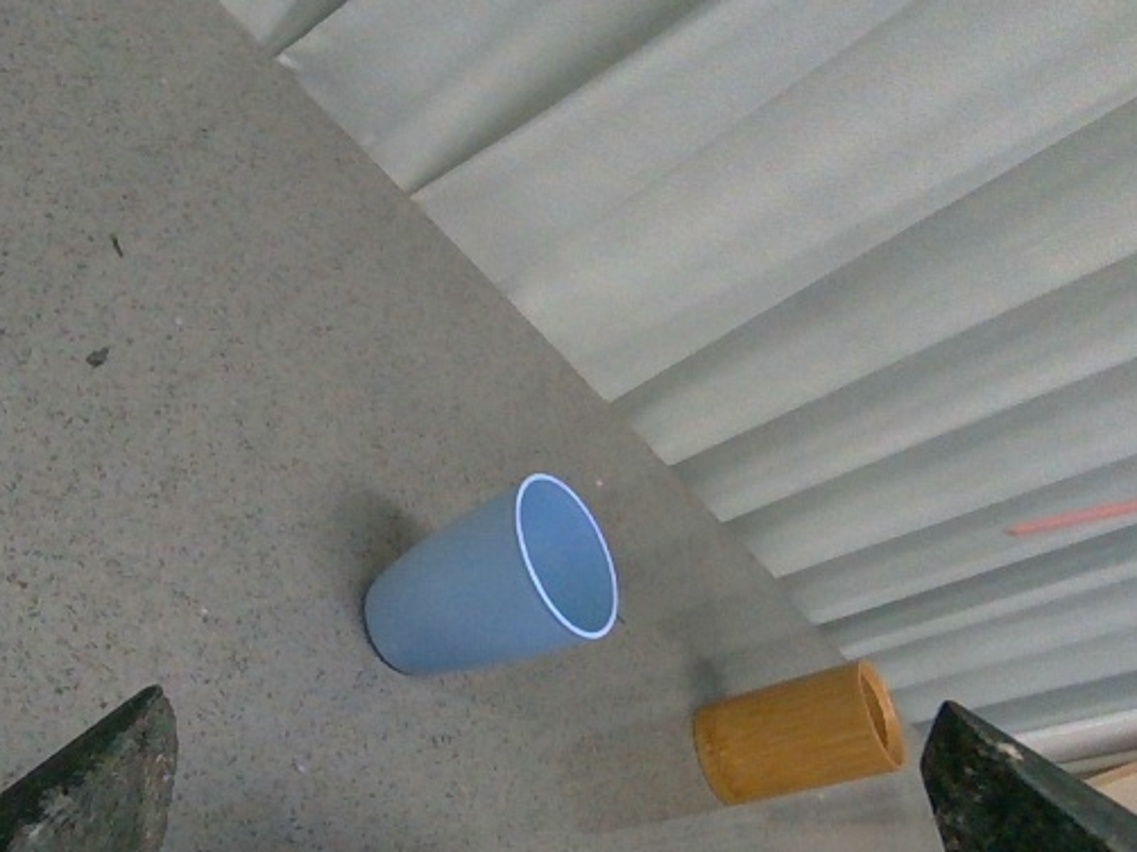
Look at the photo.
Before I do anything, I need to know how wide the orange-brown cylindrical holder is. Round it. 8 centimeters
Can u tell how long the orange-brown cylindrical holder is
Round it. 14 centimeters
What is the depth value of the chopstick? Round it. 86 centimeters
